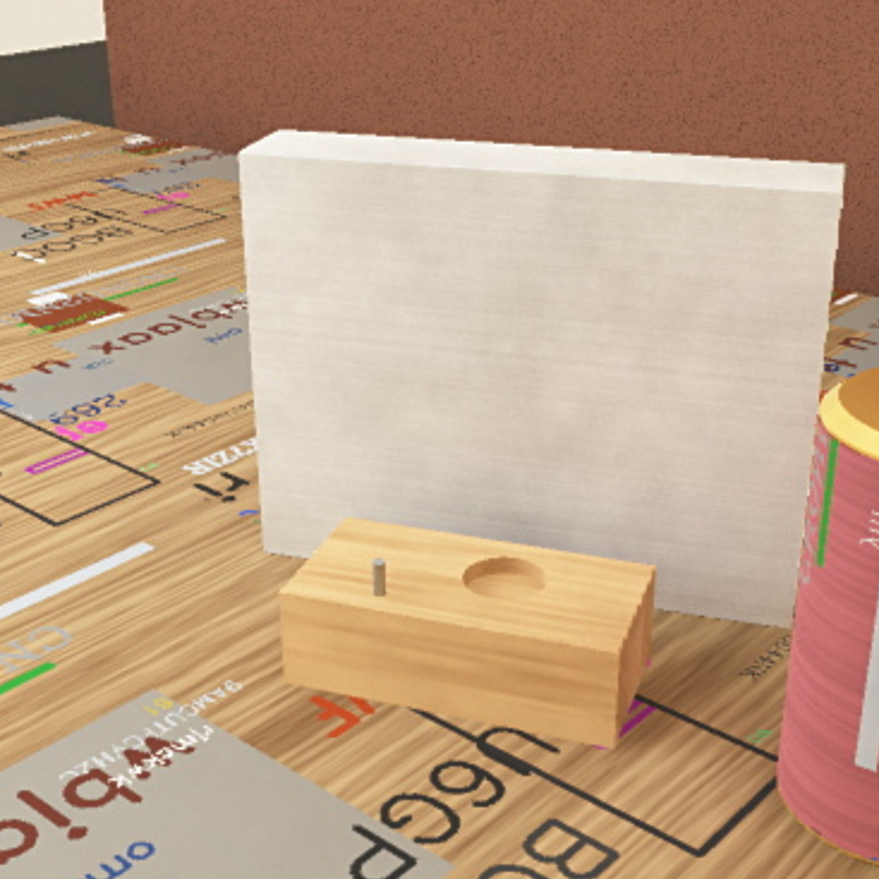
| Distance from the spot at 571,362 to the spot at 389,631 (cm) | 10.8 |
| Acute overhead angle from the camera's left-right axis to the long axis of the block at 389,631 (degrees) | 19 |
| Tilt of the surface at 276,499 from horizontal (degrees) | 90 |
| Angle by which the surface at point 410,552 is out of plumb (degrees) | 90 |
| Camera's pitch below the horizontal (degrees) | 24 |
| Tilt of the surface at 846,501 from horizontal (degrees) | 90 |
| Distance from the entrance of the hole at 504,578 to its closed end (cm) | 0.6 |
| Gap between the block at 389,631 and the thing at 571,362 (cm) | 2.4 |
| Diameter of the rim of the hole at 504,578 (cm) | 2.7 |
